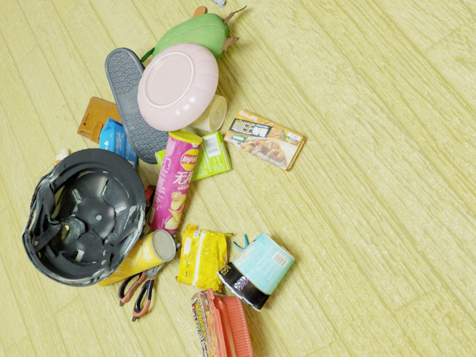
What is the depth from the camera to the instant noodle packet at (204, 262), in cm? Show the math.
Edge pixels: (210, 230), (198, 288)
True size parallel to the image plane ≈ 12.2 cm
Size in pixels = √((210 - 198)² + (288 - 230)²) = 59 px
Focal length ≈ 480 px
Distance from the camera = focal length · true size / size in pixels = 480 · 12.2 / 59 = 99.3 cm
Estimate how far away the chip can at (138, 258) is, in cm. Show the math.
Edge pixels: (97, 284), (175, 252)
True size parallel to the image plane ≈ 18.4 cm
Size in pixels = √((175 - 97)² + (284 - 252)²) = 84 px
Distance from the camera = focal length · true size / size in pixels = 480 · 18.4 / 84 = 105.1 cm
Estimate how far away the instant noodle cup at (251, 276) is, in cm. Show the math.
Edge pixels: (272, 239), (233, 294)
True size parallel to the image plane ≈ 12.7 cm
Size in pixels = √((272 - 233)² + (294 - 239)²) = 67 px
Distance from the camera = focal length · true size / size in pixels = 480 · 12.7 / 67 = 91.0 cm
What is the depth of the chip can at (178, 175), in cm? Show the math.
Edge pixels: (187, 132), (162, 229)
True size parallel to the image plane ≈ 21.2 cm
Size in pixels = √((187 - 162)² + (229 - 132)²) = 100 px
Distance from the camera = focal length · true size / size in pixels = 480 · 21.2 / 100 = 101.8 cm
